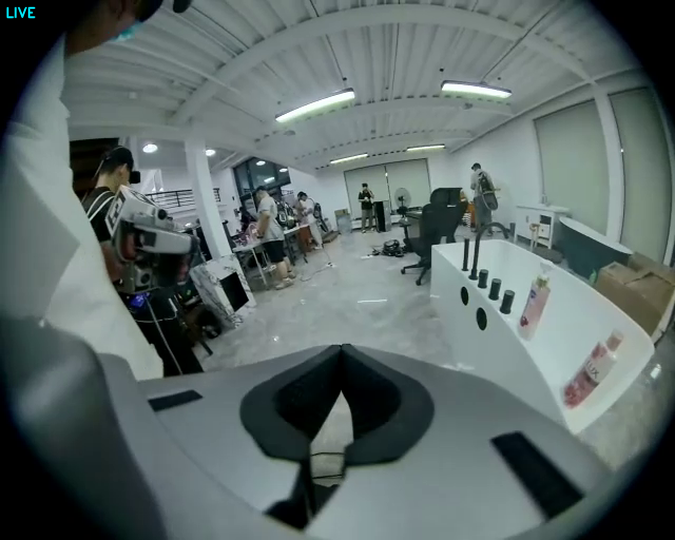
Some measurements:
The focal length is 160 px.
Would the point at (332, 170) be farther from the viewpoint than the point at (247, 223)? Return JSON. {"value": true}
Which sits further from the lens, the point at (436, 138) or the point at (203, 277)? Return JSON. {"value": "point at (436, 138)"}
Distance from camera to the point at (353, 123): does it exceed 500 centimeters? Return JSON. {"value": false}
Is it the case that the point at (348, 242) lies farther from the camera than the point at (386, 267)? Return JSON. {"value": true}
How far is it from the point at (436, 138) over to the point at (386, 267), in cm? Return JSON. {"value_cm": 433}
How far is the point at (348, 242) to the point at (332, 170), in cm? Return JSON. {"value_cm": 289}
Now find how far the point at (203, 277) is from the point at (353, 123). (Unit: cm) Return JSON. {"value_cm": 401}
